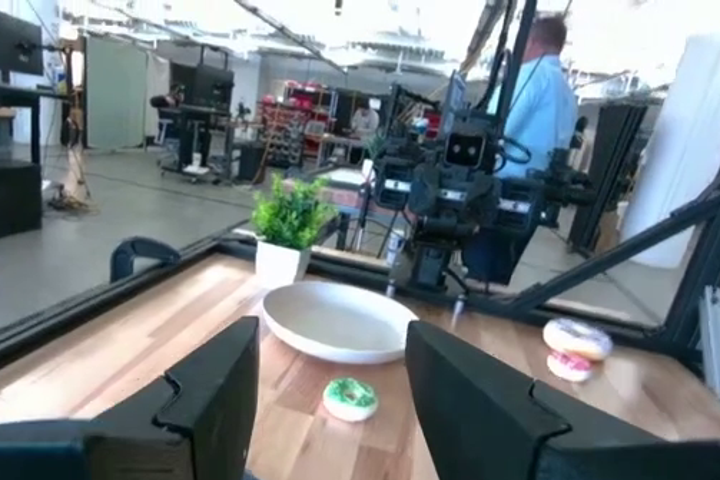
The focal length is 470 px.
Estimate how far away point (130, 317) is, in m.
0.55
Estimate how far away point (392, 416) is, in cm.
43.5
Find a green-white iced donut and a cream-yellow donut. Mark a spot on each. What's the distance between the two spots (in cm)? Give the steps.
Green-white iced donut: at (349, 399), depth ≈ 42.4 cm
Cream-yellow donut: at (573, 337), depth ≈ 57.8 cm
Offset in the image plane ≈ 29.9 cm
Depth offset = 57.8 − 42.4 = 15.4 cm
Distance = √(offset in the image plane² + depth offset²) = √(29.9² + 15.4²) = 33.6 cm
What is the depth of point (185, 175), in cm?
562.1
